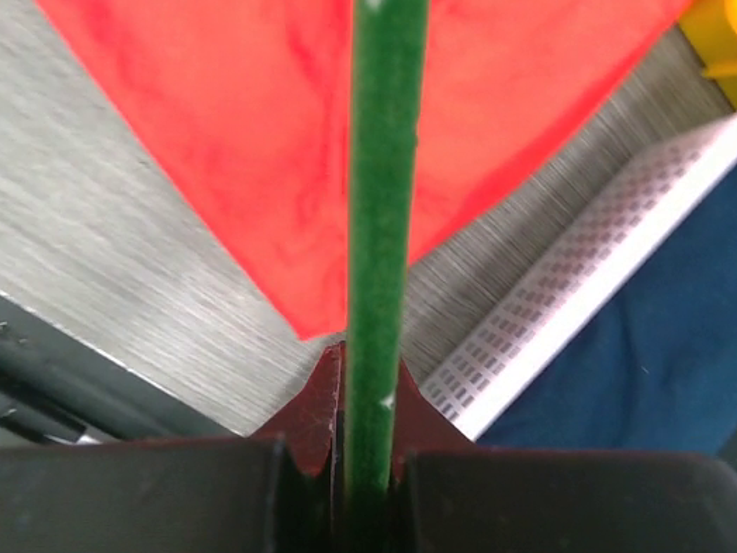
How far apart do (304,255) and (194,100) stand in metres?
0.09

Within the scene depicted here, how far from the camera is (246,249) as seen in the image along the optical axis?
271 mm

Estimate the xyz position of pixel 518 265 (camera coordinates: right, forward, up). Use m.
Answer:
(0.090, 0.330, 0.007)

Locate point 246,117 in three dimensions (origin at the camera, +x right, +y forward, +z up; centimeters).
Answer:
(-5.6, 25.7, 7.3)

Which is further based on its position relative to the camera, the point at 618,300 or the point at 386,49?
the point at 618,300

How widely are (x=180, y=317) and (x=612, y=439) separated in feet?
0.71

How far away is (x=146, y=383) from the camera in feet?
0.97

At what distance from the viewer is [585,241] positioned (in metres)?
0.28

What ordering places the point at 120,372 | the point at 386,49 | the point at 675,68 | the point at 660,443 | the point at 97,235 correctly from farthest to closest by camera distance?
the point at 675,68, the point at 120,372, the point at 97,235, the point at 660,443, the point at 386,49

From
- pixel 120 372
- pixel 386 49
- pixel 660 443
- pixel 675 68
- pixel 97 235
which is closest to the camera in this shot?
pixel 386 49

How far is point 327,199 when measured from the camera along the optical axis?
0.27 m

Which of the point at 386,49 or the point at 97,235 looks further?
the point at 97,235

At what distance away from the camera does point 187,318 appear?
288mm

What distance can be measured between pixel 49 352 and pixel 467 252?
0.758 ft

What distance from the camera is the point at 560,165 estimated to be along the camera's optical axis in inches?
12.65

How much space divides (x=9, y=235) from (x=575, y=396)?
0.27 metres

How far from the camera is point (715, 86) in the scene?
1.094 feet

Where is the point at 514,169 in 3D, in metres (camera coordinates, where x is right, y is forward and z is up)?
(0.081, 0.305, 0.059)

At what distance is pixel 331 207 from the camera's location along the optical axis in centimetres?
27.0

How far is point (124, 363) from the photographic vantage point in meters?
0.29

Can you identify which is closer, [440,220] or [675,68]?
[440,220]

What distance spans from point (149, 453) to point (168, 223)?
257 millimetres

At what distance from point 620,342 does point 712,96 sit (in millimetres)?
192
